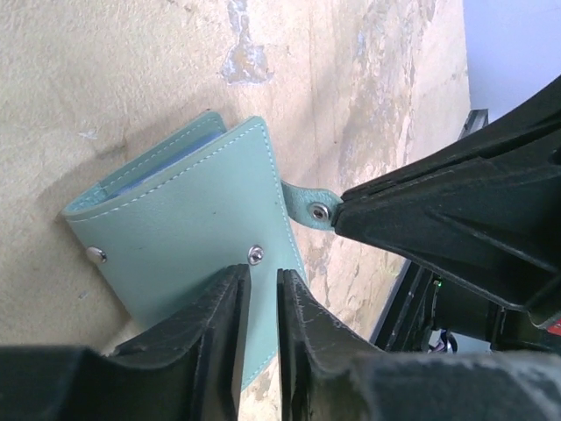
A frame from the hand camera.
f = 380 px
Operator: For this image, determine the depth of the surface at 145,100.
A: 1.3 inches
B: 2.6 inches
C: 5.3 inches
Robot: C
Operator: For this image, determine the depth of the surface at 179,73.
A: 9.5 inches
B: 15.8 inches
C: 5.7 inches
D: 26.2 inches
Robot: C
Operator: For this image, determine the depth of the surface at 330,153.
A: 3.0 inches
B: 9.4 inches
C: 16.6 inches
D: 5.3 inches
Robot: B
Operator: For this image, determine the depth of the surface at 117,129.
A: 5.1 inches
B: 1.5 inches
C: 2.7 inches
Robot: A
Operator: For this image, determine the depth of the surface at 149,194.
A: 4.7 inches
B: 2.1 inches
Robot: A
